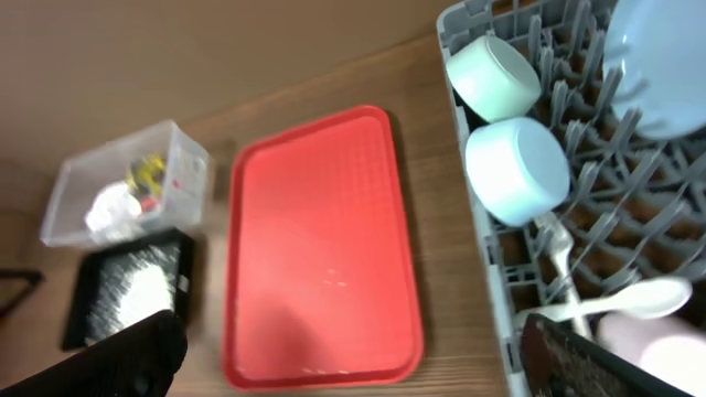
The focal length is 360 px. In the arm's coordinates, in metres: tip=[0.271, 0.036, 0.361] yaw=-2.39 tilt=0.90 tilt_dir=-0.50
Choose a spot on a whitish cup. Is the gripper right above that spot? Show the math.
Whitish cup: pixel (662, 353)
Going straight down, the gripper lands at: (469, 346)
Error right in the image ≈ 0.150 m
Error up in the image ≈ -0.006 m
Image right, in the arm's axes = (cos(yaw), sin(yaw)) = (cos(-2.39), sin(-2.39)) = (-0.731, -0.683)
Image up, in the arm's axes = (-sin(yaw), cos(yaw)) = (0.683, -0.731)
Move = error right * image right + error up * image up = 0.150 * (-0.731, -0.683) + (-0.006) * (0.683, -0.731) = (-0.114, -0.098) m
Target = tip + move = (0.271, 0.036) + (-0.114, -0.098) = (0.157, -0.062) m
Length of the move = sqrt((-0.114)^2 + (-0.098)^2) = 0.150 m
Lined up (within 0.02 m)? 0.150 >= 0.02, so no
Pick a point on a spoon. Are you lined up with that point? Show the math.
Spoon: pixel (629, 298)
Going straight down, the gripper lands at: (469, 346)
Error right in the image ≈ 0.147 m
Error up in the image ≈ 0.039 m
Image right, in the arm's axes = (cos(yaw), sin(yaw)) = (cos(-2.39), sin(-2.39)) = (-0.731, -0.683)
Image up, in the arm's axes = (-sin(yaw), cos(yaw)) = (0.683, -0.731)
Move = error right * image right + error up * image up = 0.147 * (-0.731, -0.683) + 0.039 * (0.683, -0.731) = (-0.081, -0.129) m
Target = tip + move = (0.271, 0.036) + (-0.081, -0.129) = (0.190, -0.093) m
Length of the move = sqrt((-0.081)^2 + (-0.129)^2) = 0.152 m
Lined up (within 0.02 m)? 0.152 >= 0.02, so no
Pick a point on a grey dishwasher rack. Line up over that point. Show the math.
Grey dishwasher rack: pixel (484, 254)
Going straight down, the gripper lands at: (469, 346)
Error right in the image ≈ 0.033 m
Error up in the image ≈ 0.085 m
Image right, in the arm's axes = (cos(yaw), sin(yaw)) = (cos(-2.39), sin(-2.39)) = (-0.731, -0.683)
Image up, in the arm's axes = (-sin(yaw), cos(yaw)) = (0.683, -0.731)
Move = error right * image right + error up * image up = 0.033 * (-0.731, -0.683) + 0.085 * (0.683, -0.731) = (0.034, -0.085) m
Target = tip + move = (0.271, 0.036) + (0.034, -0.085) = (0.305, -0.049) m
Length of the move = sqrt(0.034^2 + (-0.085)^2) = 0.092 m
Already lined up (within 0.02 m)? 0.092 >= 0.02, so no
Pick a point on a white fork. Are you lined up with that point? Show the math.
White fork: pixel (560, 248)
Going straight down, the gripper lands at: (469, 346)
Error right in the image ≈ 0.108 m
Error up in the image ≈ 0.094 m
Image right, in the arm's axes = (cos(yaw), sin(yaw)) = (cos(-2.39), sin(-2.39)) = (-0.731, -0.683)
Image up, in the arm's axes = (-sin(yaw), cos(yaw)) = (0.683, -0.731)
Move = error right * image right + error up * image up = 0.108 * (-0.731, -0.683) + 0.094 * (0.683, -0.731) = (-0.015, -0.142) m
Target = tip + move = (0.271, 0.036) + (-0.015, -0.142) = (0.256, -0.106) m
Length of the move = sqrt((-0.015)^2 + (-0.142)^2) = 0.143 m
Lined up (within 0.02 m)? 0.143 >= 0.02, so no
